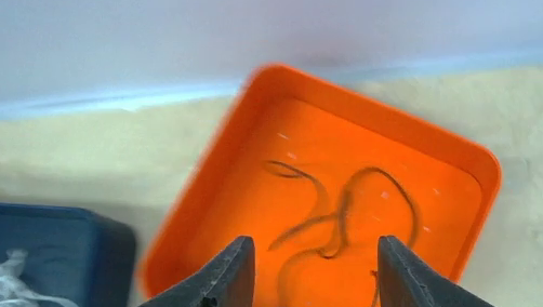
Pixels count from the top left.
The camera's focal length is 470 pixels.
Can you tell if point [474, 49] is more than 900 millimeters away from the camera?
No
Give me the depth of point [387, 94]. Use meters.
Close to 0.373 meters.
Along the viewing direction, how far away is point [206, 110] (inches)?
15.7 inches.
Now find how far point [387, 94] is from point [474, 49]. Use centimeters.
7.6 centimeters
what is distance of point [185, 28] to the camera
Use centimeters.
Estimated at 33.4 centimeters.
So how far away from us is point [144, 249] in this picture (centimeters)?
It's 36.8 centimeters away.
